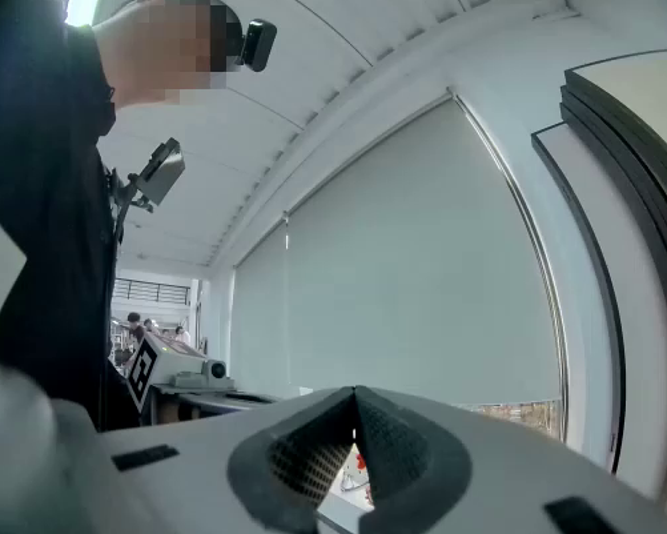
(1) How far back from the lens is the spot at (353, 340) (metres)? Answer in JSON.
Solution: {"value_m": 1.190}
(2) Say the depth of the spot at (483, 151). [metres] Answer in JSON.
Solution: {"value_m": 0.795}
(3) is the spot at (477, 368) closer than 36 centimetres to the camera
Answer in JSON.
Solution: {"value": false}
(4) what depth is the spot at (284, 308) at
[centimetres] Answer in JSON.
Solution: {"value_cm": 185.8}
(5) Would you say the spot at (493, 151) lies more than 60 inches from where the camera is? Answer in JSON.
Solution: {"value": false}
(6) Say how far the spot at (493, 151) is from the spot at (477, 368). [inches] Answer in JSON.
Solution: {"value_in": 40.8}
